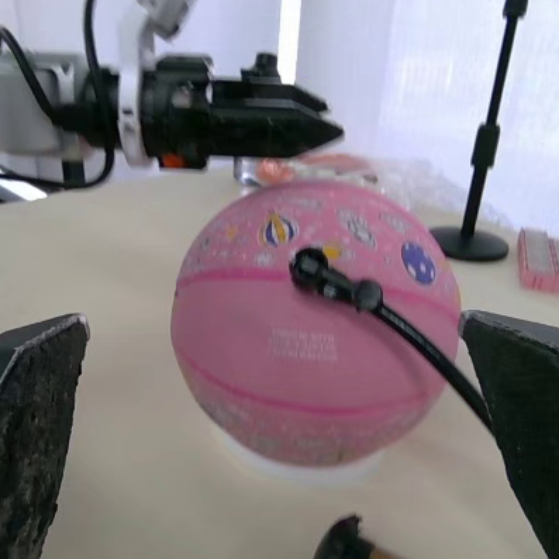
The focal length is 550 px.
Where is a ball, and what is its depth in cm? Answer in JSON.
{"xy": [313, 385], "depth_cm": 27.8}
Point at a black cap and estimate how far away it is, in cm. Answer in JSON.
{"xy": [341, 554], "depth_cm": 26.0}
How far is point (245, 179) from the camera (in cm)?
92.2
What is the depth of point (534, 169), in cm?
76.5
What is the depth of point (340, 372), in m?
0.275
